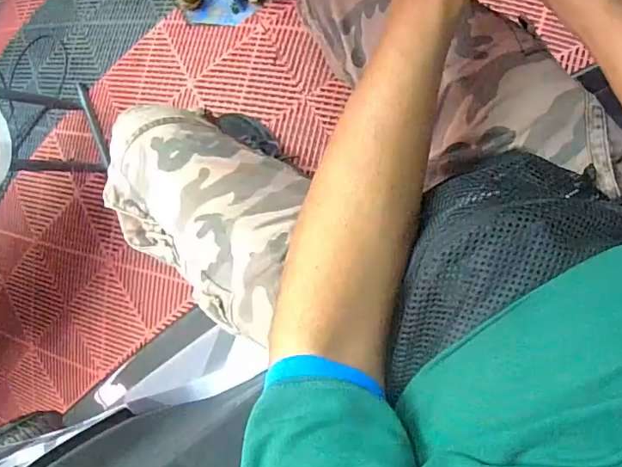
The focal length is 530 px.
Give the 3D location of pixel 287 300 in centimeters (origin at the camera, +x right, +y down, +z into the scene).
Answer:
(-1.4, 3.8, 30.9)

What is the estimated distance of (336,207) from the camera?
30.6cm

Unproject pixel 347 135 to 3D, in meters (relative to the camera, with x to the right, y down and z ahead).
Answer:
(0.020, -0.059, 0.315)

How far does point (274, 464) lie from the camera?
257 millimetres

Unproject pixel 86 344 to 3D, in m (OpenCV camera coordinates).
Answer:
(-0.586, 0.245, 1.235)

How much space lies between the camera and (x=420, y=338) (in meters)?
0.302

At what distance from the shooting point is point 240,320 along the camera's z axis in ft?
1.504

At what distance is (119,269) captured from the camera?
1186 millimetres

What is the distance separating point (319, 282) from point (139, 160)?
0.300 m

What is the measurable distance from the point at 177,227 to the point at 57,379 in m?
1.052

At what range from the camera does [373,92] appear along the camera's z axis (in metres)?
0.313

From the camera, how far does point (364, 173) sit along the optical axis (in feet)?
1.003

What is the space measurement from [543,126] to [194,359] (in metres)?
0.609

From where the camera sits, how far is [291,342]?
0.302 m

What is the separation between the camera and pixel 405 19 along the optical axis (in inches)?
12.20
